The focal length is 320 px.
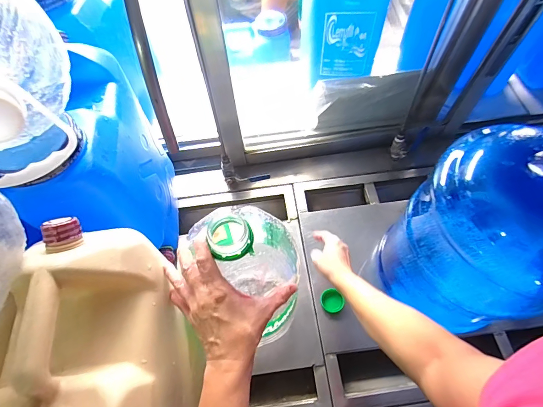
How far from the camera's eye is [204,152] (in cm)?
96.4

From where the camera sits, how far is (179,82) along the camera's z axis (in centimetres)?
118.8

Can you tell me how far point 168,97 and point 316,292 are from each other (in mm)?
919

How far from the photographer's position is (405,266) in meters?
0.586

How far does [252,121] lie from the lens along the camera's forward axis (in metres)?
0.944

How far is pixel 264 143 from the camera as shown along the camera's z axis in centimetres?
87.5

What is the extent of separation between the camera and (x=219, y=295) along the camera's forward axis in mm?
361

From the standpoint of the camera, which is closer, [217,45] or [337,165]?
[217,45]

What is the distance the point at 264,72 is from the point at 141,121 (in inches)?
17.68

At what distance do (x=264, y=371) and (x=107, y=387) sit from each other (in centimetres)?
39.0

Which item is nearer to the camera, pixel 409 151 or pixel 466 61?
pixel 466 61

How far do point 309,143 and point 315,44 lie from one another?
24.8cm

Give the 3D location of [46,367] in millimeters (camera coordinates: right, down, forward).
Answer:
(-213, 155, 306)

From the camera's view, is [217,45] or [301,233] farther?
[301,233]

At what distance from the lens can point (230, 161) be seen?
2.778 feet

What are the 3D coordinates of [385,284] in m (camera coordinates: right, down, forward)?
(0.244, 0.174, 0.689)

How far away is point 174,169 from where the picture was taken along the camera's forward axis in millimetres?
899

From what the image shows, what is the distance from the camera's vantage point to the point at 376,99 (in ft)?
2.885

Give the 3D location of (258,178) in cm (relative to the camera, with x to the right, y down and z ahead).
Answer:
(-3.4, -6.4, 84.0)

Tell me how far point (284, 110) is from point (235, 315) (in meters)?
0.690

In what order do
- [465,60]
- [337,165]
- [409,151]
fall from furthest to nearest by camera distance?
[337,165]
[409,151]
[465,60]

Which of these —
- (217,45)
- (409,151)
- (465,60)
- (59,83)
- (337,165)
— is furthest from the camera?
(337,165)

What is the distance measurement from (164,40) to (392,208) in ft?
2.963
